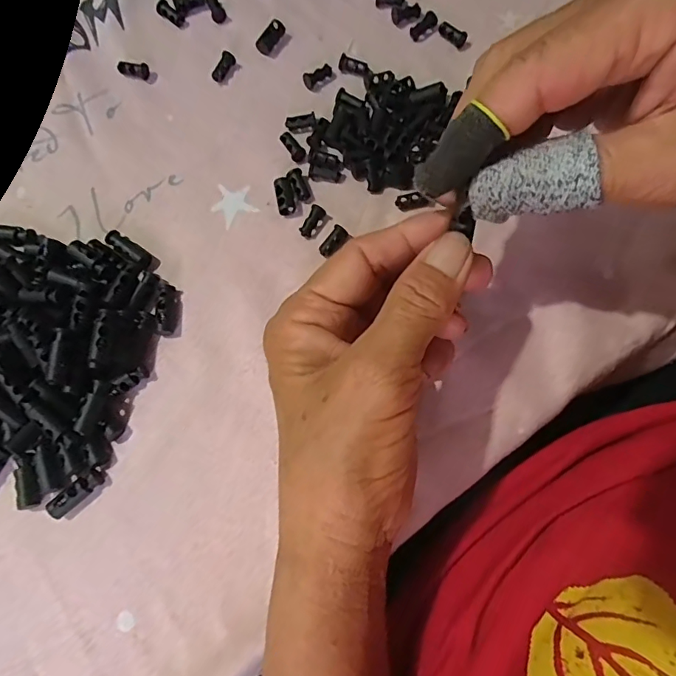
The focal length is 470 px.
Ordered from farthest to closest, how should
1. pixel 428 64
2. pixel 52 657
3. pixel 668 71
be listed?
pixel 428 64 > pixel 52 657 > pixel 668 71

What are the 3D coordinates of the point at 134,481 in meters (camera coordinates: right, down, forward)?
(-0.093, 0.066, 0.218)

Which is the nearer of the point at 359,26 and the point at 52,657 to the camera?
the point at 52,657

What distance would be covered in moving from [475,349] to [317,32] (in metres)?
0.204

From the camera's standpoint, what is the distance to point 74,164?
0.854 feet

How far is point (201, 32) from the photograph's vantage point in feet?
0.914

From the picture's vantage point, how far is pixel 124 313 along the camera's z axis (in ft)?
0.742

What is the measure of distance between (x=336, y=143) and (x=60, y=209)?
15.2 centimetres

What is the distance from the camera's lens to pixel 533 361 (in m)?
0.228

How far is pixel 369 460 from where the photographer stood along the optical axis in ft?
0.497

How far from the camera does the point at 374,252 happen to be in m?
0.182

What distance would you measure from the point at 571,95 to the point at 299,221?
5.46 inches

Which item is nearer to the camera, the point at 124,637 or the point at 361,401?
the point at 361,401

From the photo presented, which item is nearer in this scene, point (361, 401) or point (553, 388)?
point (361, 401)

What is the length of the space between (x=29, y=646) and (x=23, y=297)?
0.507 feet

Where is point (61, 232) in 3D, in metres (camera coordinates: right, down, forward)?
(-0.146, -0.055, 0.251)

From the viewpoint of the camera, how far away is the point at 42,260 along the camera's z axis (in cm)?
23.1

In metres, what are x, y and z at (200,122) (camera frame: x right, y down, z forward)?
(-0.077, -0.121, 0.266)

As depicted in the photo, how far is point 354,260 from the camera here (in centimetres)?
18.2

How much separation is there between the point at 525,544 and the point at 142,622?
16.9 cm

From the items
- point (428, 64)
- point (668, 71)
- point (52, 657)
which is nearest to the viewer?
point (668, 71)

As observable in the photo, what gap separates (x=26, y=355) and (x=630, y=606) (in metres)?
0.254

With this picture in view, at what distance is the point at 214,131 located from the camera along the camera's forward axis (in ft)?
0.868
